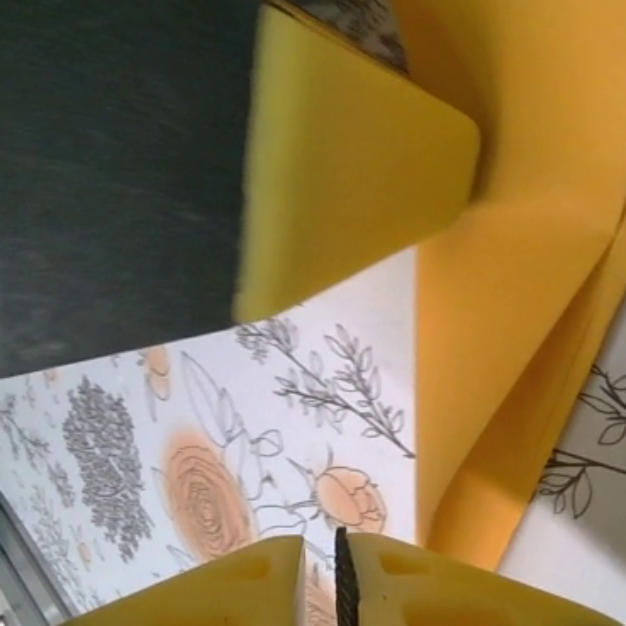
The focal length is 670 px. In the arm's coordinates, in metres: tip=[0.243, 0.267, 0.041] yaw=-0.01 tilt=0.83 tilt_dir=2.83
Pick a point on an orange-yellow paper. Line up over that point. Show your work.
Orange-yellow paper: pixel (577, 26)
Where the gripper would land: (441, 494)
Offset right in the image ≈ 0.020 m
Offset up in the image ≈ 0.071 m
Image right, in the arm's axes = (cos(yaw), sin(yaw)) = (cos(-0.01), sin(-0.01)) = (1.000, -0.010)
Image up, in the arm's axes = (-sin(yaw), cos(yaw)) = (0.010, 1.000)
Move = offset right * image right + offset up * image up = 0.020 * (1.000, -0.010) + 0.071 * (0.010, 1.000) = (0.021, 0.071) m
New position = tip + move = (0.243, 0.267) + (0.021, 0.071) = (0.264, 0.338) m
Length of the move = sqrt(0.021^2 + 0.071^2) = 0.074 m
Lined up before the move (within 0.02 m)? 0.074 >= 0.02, so no
